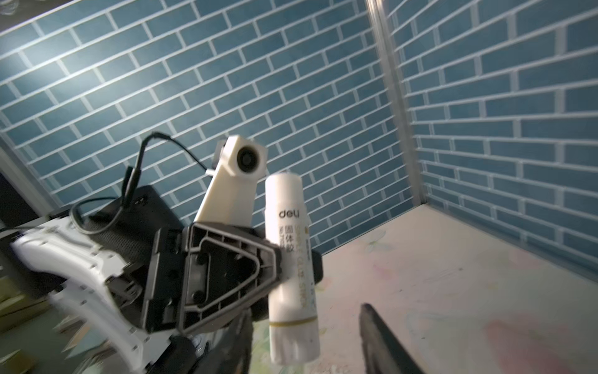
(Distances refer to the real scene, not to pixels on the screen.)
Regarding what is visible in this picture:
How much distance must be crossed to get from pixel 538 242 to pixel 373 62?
58.7 centimetres

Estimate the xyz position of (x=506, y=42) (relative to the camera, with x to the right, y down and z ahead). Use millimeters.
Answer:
(351, -251, 365)

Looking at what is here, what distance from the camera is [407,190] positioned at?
0.78m

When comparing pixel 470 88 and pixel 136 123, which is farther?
pixel 136 123

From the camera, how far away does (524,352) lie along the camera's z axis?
311 millimetres

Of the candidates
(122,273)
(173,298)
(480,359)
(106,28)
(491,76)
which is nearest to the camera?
(173,298)

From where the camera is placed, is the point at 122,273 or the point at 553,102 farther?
the point at 553,102

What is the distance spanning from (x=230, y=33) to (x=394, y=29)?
1.472ft

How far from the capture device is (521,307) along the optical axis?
0.36 m

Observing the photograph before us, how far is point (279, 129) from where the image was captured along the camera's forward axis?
63.8 centimetres

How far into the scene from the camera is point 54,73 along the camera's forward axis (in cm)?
50.9

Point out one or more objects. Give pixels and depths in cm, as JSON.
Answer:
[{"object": "glue stick", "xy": [289, 259], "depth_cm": 10.8}]

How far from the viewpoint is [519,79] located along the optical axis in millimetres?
368

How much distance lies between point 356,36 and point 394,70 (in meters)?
0.14

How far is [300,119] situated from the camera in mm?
641

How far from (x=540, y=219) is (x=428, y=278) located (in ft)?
0.80

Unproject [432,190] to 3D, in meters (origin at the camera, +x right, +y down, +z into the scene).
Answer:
(0.439, -0.018, 0.719)

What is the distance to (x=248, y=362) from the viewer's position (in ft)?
0.30
